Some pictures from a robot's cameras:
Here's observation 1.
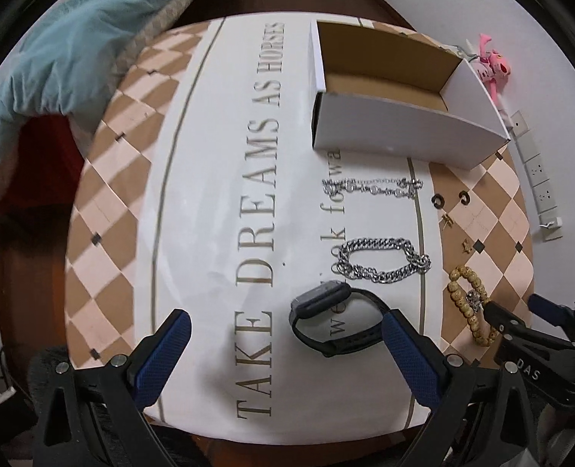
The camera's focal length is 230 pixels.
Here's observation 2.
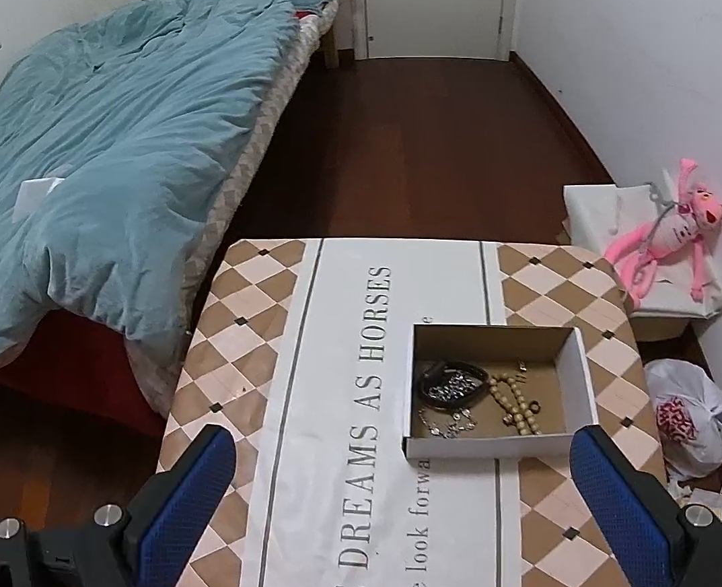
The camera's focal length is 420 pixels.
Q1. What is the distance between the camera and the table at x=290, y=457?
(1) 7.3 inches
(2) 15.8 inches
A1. (2) 15.8 inches

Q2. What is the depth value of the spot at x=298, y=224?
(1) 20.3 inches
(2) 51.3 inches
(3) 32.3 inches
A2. (2) 51.3 inches

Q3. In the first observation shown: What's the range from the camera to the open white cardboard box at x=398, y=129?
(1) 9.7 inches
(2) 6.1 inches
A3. (2) 6.1 inches

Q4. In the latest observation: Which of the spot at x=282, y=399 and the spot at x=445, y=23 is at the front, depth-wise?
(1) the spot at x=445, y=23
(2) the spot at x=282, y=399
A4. (2) the spot at x=282, y=399

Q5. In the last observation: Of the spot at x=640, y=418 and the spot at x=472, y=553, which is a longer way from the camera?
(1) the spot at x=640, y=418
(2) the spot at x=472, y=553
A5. (1) the spot at x=640, y=418

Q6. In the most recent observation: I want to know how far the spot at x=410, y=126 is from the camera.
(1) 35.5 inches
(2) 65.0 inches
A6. (2) 65.0 inches

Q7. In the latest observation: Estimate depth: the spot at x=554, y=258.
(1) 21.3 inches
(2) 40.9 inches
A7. (1) 21.3 inches

